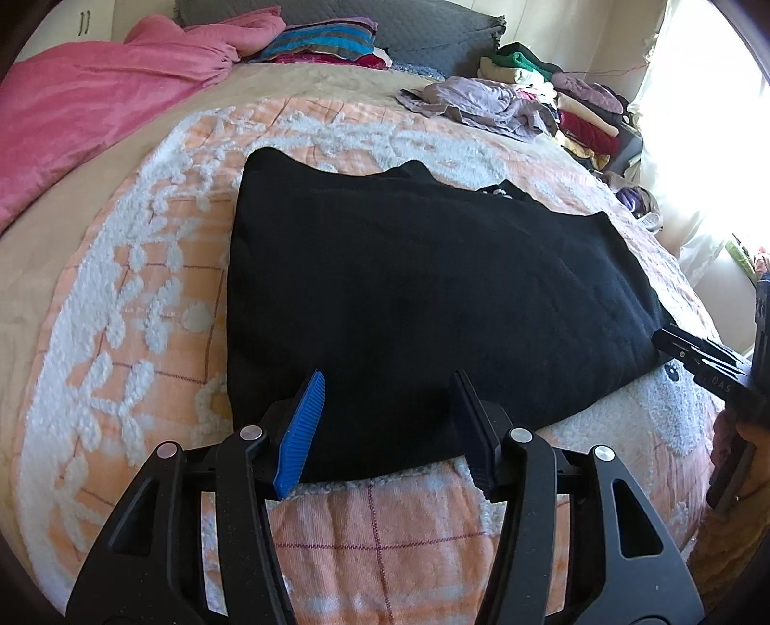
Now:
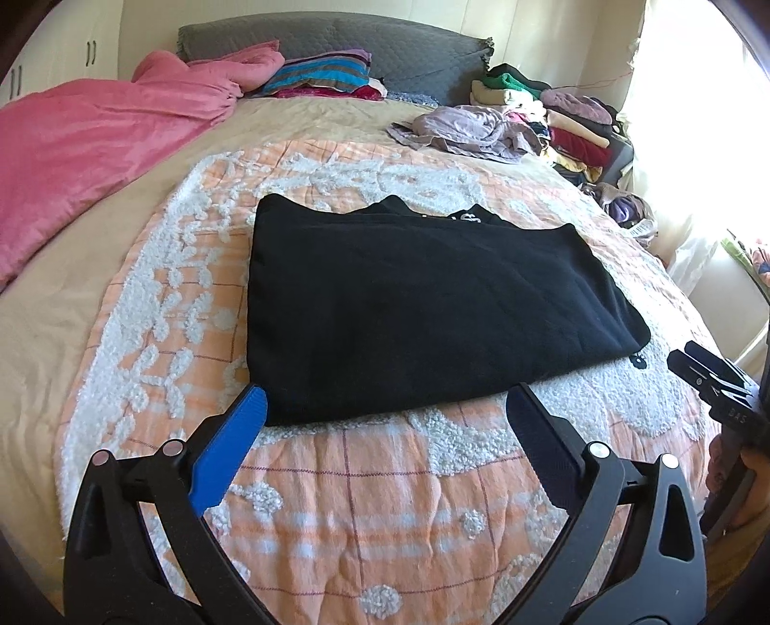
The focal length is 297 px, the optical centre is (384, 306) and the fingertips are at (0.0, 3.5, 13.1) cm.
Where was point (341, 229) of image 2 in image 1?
[353, 196]
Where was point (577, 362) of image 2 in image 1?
[629, 377]
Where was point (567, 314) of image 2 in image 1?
[616, 318]
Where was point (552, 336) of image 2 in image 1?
[608, 345]
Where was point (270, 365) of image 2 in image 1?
[259, 389]
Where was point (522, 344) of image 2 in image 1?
[580, 357]
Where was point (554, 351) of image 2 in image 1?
[612, 365]
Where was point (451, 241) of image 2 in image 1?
[486, 219]
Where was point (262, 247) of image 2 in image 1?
[248, 218]
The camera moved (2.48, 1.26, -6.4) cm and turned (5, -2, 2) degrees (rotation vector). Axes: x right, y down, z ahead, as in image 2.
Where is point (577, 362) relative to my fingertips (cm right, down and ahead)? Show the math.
In image 1: (629, 377)
Lens distortion: too large to triangulate
Depth by eye ≈ 21.5 cm
Right of the camera ≈ 16.8 cm
Down from the camera ≈ 4.9 cm
From the fingertips = (right, down, depth) − fingertips = (16.8, 4.9, 21.5) − (0.0, 3.5, 13.1) = (16.8, 1.4, 8.4) cm
Would the fingertips close on that exact spot? no
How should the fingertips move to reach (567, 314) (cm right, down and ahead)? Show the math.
In image 1: (616, 318)
Lens distortion: too large to triangulate
Depth by eye ≈ 24.0 cm
Right of the camera ≈ 17.1 cm
Down from the camera ≈ 0.7 cm
From the fingertips = (right, down, depth) − fingertips = (17.1, 0.7, 24.0) − (0.0, 3.5, 13.1) = (17.1, -2.8, 10.9) cm
Would the fingertips close on that exact spot? no
